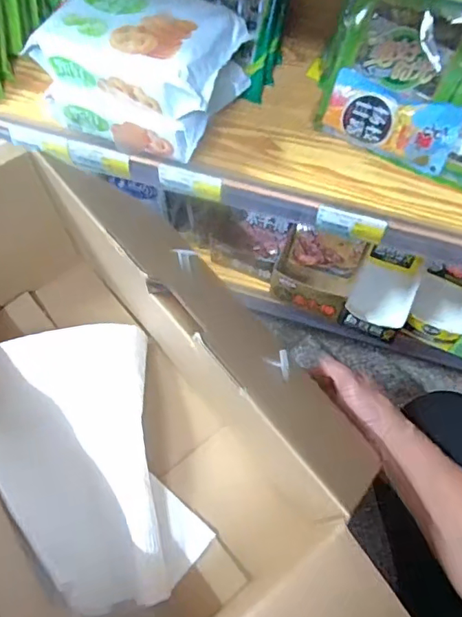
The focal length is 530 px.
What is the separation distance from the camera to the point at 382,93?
0.597 metres

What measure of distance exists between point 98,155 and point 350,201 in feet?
1.017

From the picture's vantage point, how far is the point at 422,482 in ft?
1.374

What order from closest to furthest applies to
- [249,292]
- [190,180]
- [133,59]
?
1. [133,59]
2. [190,180]
3. [249,292]

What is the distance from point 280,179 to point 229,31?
0.543 feet

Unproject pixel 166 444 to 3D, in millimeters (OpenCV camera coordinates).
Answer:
(-59, 125, 483)

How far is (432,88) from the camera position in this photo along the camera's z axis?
578mm

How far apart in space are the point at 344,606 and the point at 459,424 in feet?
0.904

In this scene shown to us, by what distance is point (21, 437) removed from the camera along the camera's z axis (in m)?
0.463

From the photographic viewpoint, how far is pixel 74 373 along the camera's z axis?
1.582 ft

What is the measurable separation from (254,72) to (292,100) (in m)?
0.058

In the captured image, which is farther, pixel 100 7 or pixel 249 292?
pixel 249 292

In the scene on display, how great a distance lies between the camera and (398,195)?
617 mm

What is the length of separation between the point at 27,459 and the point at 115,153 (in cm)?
37.1

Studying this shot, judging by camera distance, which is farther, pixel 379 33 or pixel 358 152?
pixel 358 152

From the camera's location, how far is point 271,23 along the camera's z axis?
63.8cm

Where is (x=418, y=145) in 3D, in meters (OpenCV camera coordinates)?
(0.210, -0.182, 0.596)

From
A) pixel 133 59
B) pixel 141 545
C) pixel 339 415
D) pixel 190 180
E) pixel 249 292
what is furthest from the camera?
pixel 249 292

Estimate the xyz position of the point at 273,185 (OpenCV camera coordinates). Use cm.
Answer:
(5.0, -14.5, 62.9)

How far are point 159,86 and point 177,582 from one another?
1.492ft

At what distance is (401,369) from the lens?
917 millimetres

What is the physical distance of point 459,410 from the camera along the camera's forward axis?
52.7cm

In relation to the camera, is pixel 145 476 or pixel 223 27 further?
pixel 223 27
